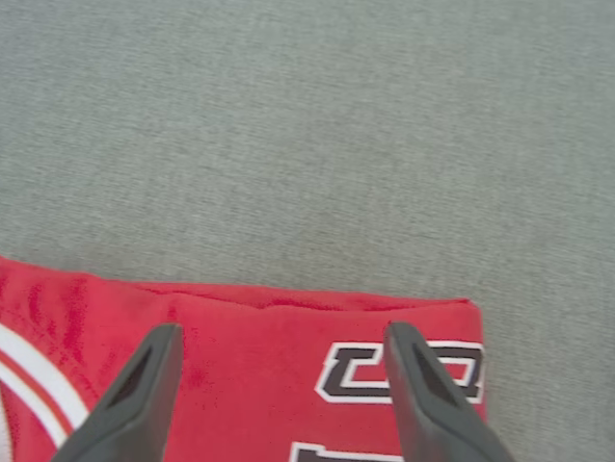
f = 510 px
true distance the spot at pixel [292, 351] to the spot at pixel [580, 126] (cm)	18.9
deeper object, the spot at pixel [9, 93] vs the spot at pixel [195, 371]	spot at pixel [9, 93]
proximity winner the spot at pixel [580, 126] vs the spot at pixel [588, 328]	spot at pixel [588, 328]
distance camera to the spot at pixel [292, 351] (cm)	19.3
